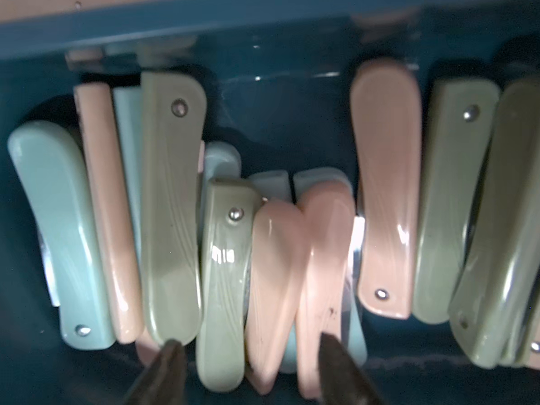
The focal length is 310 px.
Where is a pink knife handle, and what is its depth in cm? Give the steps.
Pixel: (385, 95)
Edges: (384, 59), (393, 318)
Span in pixels = sqrt((393 - 384)**2 + (318 - 59)**2) = 259 px
True span ~ 9.6 cm
Depth = focal length * true span / span in pixels = 310 * 9.6 / 259 = 11.5 cm
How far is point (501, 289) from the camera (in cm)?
11.1
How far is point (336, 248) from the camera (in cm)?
12.0
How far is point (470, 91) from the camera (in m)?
0.10
